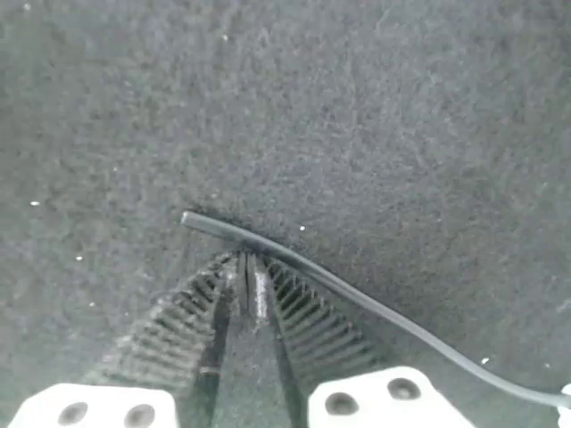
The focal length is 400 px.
- What's the depth to the spot at pixel (281, 136)?
- About 4.3 in.
- quick q: the spot at pixel (130, 14) farther from cam than the spot at pixel (95, 315)? Answer yes or no.
- No.
- What is the distance between the camera and the spot at pixel (568, 196)?
- About 4.7 in.
- What's the depth of the spot at pixel (131, 279) in this frame?
- About 4.7 in.
- Is the camera more than 2.7 in away from the spot at pixel (106, 312)? Answer yes or no.
- Yes.
- What distance separates the spot at pixel (528, 163) from the camera?
- About 4.6 in.
